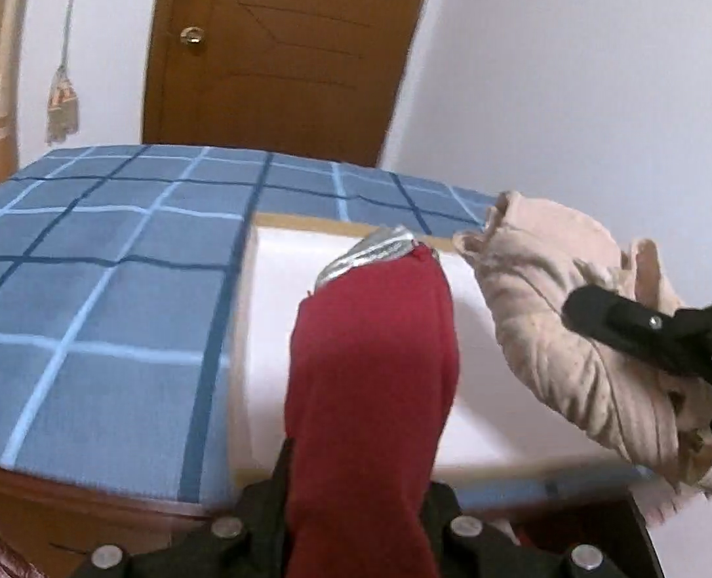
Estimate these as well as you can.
Prompt: Along the viewing direction, how far away is the spot at pixel x=358, y=174?
Response: Roughly 0.618 m

Prompt: depth from camera for the spot at pixel x=429, y=192
Response: Roughly 0.630 m

Prompt: the camera and the spot at pixel x=407, y=450 less than 0.2 m apart? (Y/N)
Response: Y

Prompt: distance from camera to the spot at pixel x=347, y=38?
Response: Roughly 1.207 m

Prompt: How far is the spot at pixel x=621, y=196 from where the picture was taken?
Response: Roughly 0.766 m

